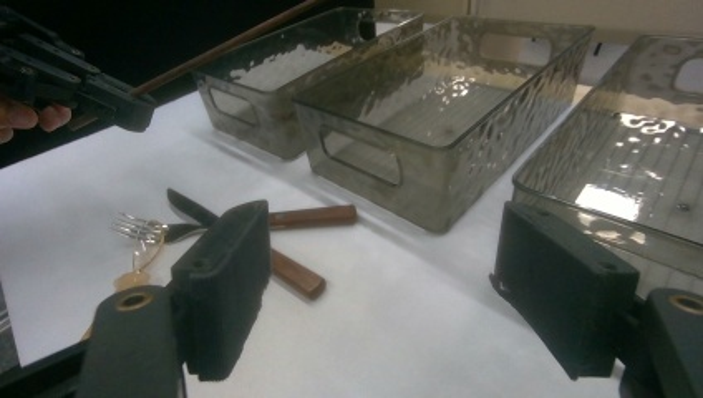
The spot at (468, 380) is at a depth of 19 centimeters.
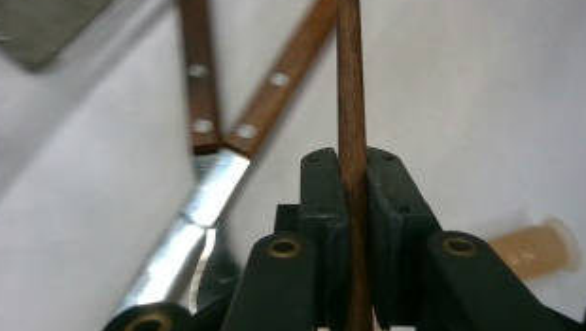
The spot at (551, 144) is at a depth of 17 centimeters.
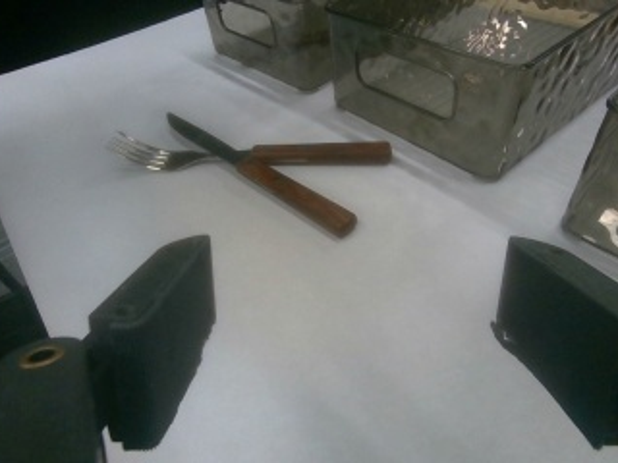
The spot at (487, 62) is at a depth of 21 centimeters.
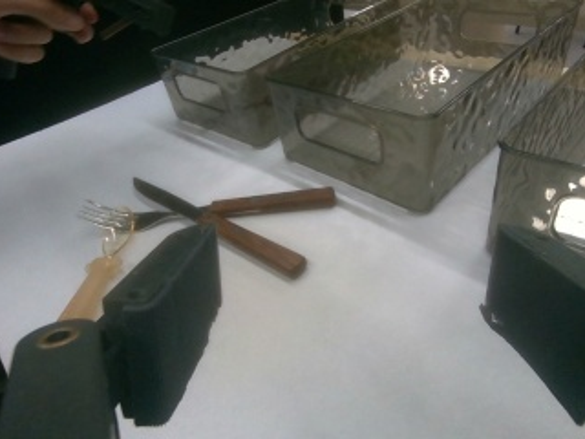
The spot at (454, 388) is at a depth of 18 centimeters.
